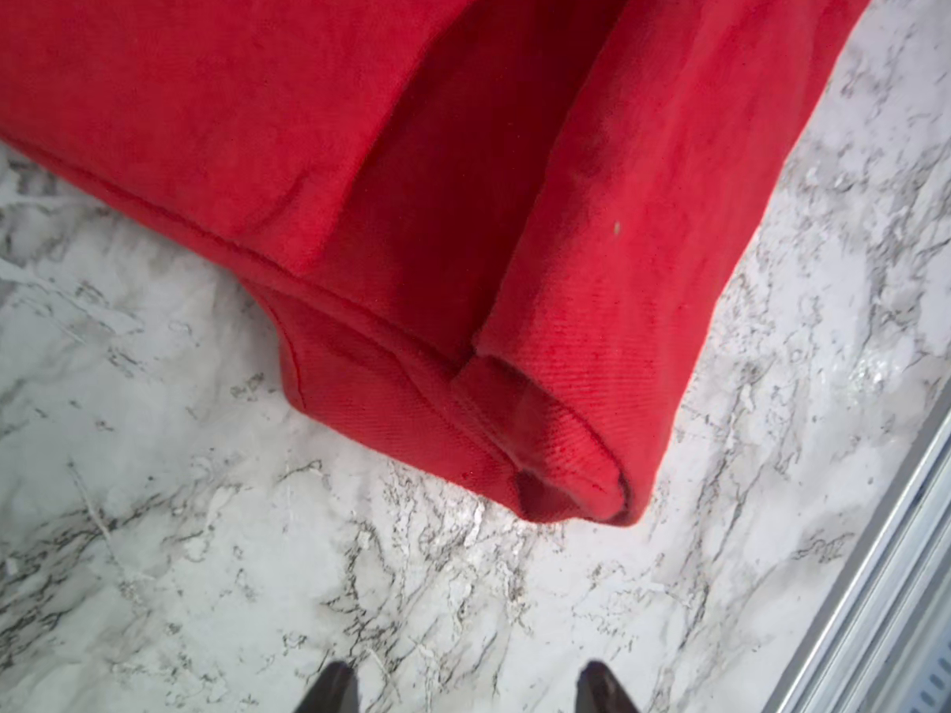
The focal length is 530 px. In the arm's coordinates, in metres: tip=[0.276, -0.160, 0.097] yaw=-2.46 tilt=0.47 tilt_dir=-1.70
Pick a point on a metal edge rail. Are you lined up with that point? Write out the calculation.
Metal edge rail: at (901, 553)
Going straight down, the gripper lands at: (363, 505)
Gap right in the image ~ 0.289 m
Gap up in the image ~ -0.062 m
Image right, in the arm's axes = (cos(yaw), sin(yaw)) = (cos(-2.46), sin(-2.46)) = (-0.777, -0.630)
Image up, in the arm's axes = (-sin(yaw), cos(yaw)) = (0.630, -0.777)
Move = gap right * image right + gap up * image up = 0.289 * (-0.777, -0.630) + (-0.062) * (0.630, -0.777) = (-0.264, -0.134) m
New position = tip + move = (0.276, -0.160) + (-0.264, -0.134) = (0.012, -0.294) m
Distance to move = sqrt((-0.264)**2 + (-0.134)**2) = 0.296 m
Lined up (within 0.02 m)? 0.296 >= 0.02, so no
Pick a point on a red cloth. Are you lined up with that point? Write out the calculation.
Red cloth: at (464, 116)
Going straight down, the gripper lands at: (363, 505)
Gap right in the image ~ 0.031 m
Gap up in the image ~ 0.116 m
Image right, in the arm's axes = (cos(yaw), sin(yaw)) = (cos(-2.46), sin(-2.46)) = (-0.777, -0.630)
Image up, in the arm's axes = (-sin(yaw), cos(yaw)) = (0.630, -0.777)
Move = gap right * image right + gap up * image up = 0.031 * (-0.777, -0.630) + 0.116 * (0.630, -0.777) = (0.049, -0.110) m
New position = tip + move = (0.276, -0.160) + (0.049, -0.110) = (0.325, -0.270) m
Distance to move = sqrt(0.049**2 + (-0.110)**2) = 0.120 m
Lined up (within 0.02 m)? 0.120 >= 0.02, so no
